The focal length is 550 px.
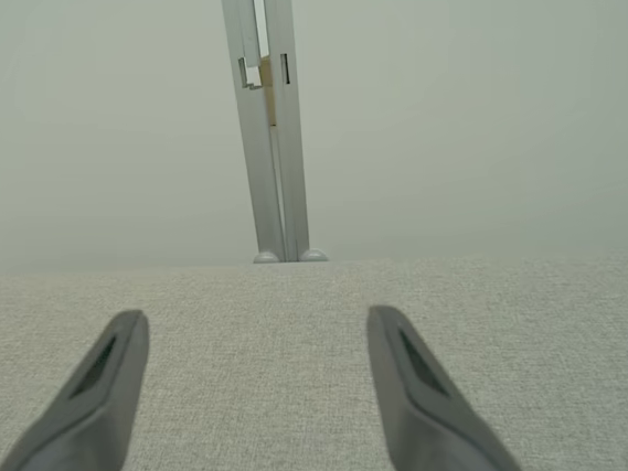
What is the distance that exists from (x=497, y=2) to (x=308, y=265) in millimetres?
394

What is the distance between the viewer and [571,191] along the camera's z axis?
721 millimetres

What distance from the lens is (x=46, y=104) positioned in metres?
0.718

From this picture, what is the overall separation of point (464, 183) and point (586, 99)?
15.8 cm

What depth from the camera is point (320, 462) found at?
251mm

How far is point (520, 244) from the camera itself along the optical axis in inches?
29.62

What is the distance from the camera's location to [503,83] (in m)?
0.677

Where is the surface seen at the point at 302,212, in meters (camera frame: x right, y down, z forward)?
(-0.016, -0.031, 0.758)

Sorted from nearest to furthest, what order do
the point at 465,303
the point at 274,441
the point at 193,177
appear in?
the point at 274,441 → the point at 465,303 → the point at 193,177

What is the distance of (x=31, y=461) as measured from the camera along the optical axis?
0.217 ft

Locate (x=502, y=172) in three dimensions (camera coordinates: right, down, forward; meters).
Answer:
(0.230, -0.076, 0.718)

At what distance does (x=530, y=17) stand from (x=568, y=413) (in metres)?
0.504

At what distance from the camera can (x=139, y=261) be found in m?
0.805

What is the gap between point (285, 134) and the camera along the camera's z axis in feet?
2.356

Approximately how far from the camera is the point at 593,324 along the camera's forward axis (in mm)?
349

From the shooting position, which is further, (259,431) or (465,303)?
(465,303)

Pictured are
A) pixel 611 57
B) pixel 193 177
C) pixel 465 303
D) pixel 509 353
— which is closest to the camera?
pixel 509 353

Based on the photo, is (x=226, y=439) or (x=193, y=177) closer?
(x=226, y=439)

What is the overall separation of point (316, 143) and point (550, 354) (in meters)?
0.457

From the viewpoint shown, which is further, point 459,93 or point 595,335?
point 459,93

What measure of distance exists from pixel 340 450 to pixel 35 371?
0.205m

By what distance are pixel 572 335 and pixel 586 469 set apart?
10.6 centimetres

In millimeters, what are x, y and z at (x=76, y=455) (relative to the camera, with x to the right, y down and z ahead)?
(-33, 31, 71)
